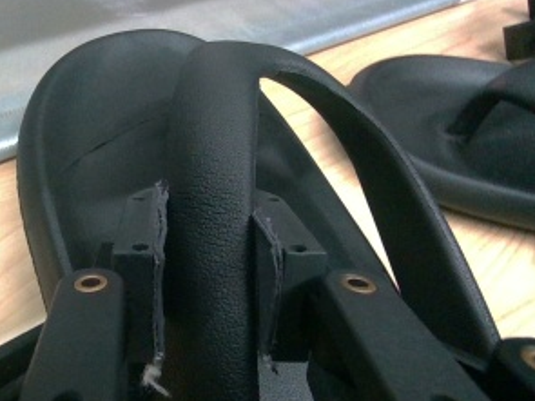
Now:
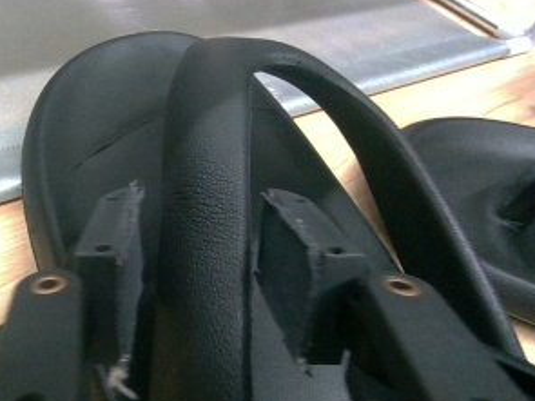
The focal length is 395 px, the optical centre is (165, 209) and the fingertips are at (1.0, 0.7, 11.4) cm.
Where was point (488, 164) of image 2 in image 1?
[439, 93]
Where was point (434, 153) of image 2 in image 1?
[392, 85]
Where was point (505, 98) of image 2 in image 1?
[456, 40]
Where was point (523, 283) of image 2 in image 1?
[467, 182]
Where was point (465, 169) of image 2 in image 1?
[418, 98]
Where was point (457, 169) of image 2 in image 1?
[412, 98]
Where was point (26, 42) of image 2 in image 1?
[24, 18]
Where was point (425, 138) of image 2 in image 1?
[384, 73]
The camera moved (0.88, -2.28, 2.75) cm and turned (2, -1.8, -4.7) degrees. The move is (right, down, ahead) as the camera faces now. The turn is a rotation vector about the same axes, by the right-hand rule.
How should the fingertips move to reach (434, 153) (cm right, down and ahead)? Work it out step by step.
Same point in image 1: (392, 85)
Lens distortion: small
With the camera's turn undone = (392, 85) rotated by (-2, 1.8, 4.7) degrees = (416, 117)
Parallax in y = 117 - 153 = -36 px
Pixels from centre = 117 - 209 = -92 px
Depth = (focal length * move down - pixels from centre * move ahead) / parallax = (395 * (-2.28) - (-92) * 2.75) / (-36) = (-900.6 - (-253)) / (-36) = -647.6 / (-36) = 18.0 cm
Right of the camera = (x - centre x) * depth / focal length = (434 - 165) * 18.0 / 395 = 12.3 cm
Down from the camera = (y - centre y) * depth / focal length = (153 - 209) * 18.0 / 395 = -2.6 cm
From the fingertips = (right, down, depth) - fingertips = (12.3, -2.6, 18.0) - (1.0, 0.7, 11.4) = (11.3, -3.3, 6.6) cm
Between the fingers? no
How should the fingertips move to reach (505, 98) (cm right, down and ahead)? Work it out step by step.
Same point in image 1: (456, 40)
Lens distortion: small
With the camera's turn undone = (456, 40) rotated by (-2, 1.8, 4.7) degrees = (484, 77)
Parallax in x = 484 - 505 = -21 px
Pixels from centre = 484 - 165 = 319 px
Depth = (focal length * move right - pixels from centre * move ahead) / parallax = (395 * 0.88 - 319 * 2.75) / (-21) = (347.6 - 877.25) / (-21) = -529.65 / (-21) = 25.2 cm
Right of the camera ~ 21.9 cm
Down from the camera ~ -7.1 cm
From the fingertips = (right, down, depth) - fingertips = (21.9, -7.1, 25.2) - (1.0, 0.7, 11.4) = (20.9, -7.8, 13.8) cm
Between the fingers? no
